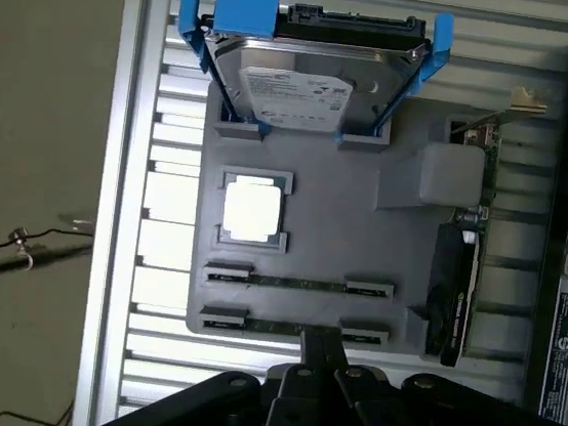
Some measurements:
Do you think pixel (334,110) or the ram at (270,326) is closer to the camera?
pixel (334,110)
